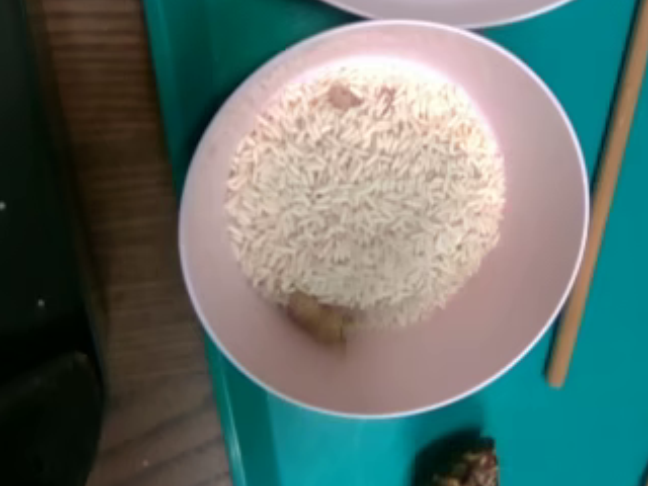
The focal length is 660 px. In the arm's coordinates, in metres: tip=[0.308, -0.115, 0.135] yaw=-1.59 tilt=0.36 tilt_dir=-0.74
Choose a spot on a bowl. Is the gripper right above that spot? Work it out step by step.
Bowl: at (403, 369)
Where the gripper would land: (321, 194)
Gap right in the image: about 0.024 m
Gap up in the image: about -0.057 m
Image right, in the arm's axes = (cos(yaw), sin(yaw)) = (cos(-1.59), sin(-1.59)) = (-0.019, -1.000)
Image up, in the arm's axes = (-sin(yaw), cos(yaw)) = (1.000, -0.019)
Move = gap right * image right + gap up * image up = 0.024 * (-0.019, -1.000) + (-0.057) * (1.000, -0.019) = (-0.057, -0.023) m
New position = tip + move = (0.308, -0.115) + (-0.057, -0.023) = (0.251, -0.138) m
Length of the move = sqrt((-0.057)^2 + (-0.023)^2) = 0.061 m
Lined up (within 0.02 m)? 0.061 >= 0.02, so no
